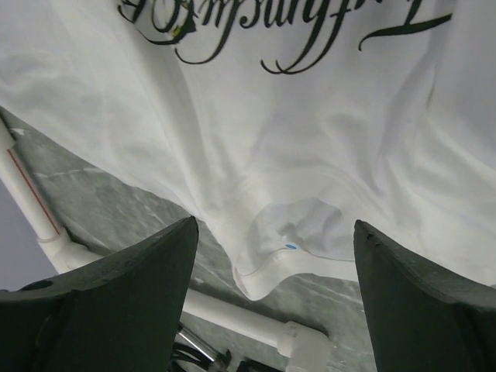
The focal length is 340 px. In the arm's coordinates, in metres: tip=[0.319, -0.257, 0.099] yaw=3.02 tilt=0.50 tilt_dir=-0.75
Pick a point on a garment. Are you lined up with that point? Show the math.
Garment: pixel (304, 115)
Spot straight below the gripper: (333, 149)
Error right in the picture ~ -0.019 m
Error up in the picture ~ 0.020 m
Picture right, in the arm's axes = (cos(yaw), sin(yaw)) = (cos(3.02), sin(3.02)) = (-0.993, 0.121)
Picture up, in the arm's axes = (-sin(yaw), cos(yaw)) = (-0.121, -0.993)
Move = error right * picture right + error up * picture up = -0.019 * (-0.993, 0.121) + 0.020 * (-0.121, -0.993) = (0.016, -0.022) m
Target = tip + move = (0.319, -0.257) + (0.016, -0.022) = (0.335, -0.279) m
Length of the move = sqrt(0.016**2 + (-0.022)**2) = 0.027 m
Lined up (within 0.02 m)? 0.027 >= 0.02, so no
